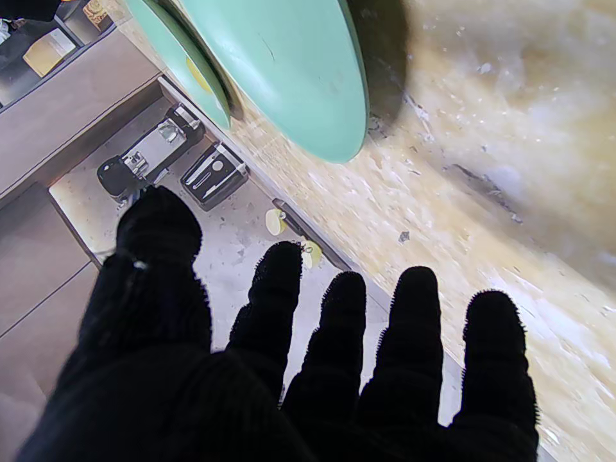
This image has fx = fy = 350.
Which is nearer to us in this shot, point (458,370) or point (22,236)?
point (458,370)

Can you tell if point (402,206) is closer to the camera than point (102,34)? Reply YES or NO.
YES

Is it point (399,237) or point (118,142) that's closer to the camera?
point (399,237)

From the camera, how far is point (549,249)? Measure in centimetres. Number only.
15.2

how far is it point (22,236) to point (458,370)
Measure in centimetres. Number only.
76.5

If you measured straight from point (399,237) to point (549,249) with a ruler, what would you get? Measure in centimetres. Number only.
13.9

